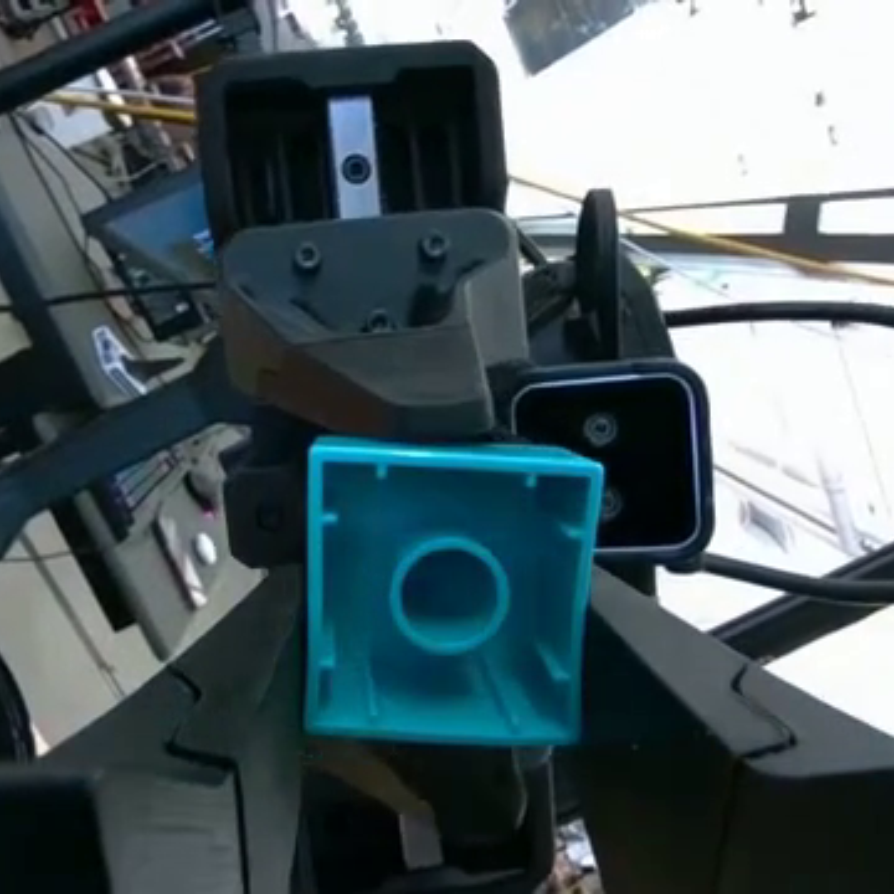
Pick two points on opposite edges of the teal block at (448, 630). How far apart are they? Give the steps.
Real size ~ 3.4 cm
Edges: (444, 743), (455, 446)
Apparent size = sqrt((455 - 444)**2 + (743 - 446)**2) = 297 px
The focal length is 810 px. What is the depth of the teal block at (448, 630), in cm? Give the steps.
Distance from the camera = focal length * real size / apparent size = 810 * 3.4 / 297 = 9.3 cm
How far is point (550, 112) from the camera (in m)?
3.24
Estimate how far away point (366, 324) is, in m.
0.15
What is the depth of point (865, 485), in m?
2.78
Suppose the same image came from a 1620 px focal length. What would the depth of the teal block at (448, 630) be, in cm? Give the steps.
Distance from the camera = focal length * real size / apparent size = 1620 * 3.4 / 297 = 18.5 cm
